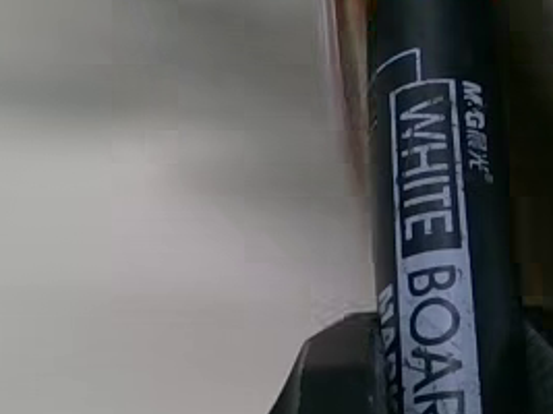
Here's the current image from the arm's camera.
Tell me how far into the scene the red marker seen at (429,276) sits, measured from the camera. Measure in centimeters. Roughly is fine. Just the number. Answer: 9
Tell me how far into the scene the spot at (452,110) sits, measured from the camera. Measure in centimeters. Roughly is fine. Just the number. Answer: 10
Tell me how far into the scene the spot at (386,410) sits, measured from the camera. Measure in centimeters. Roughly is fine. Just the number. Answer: 8
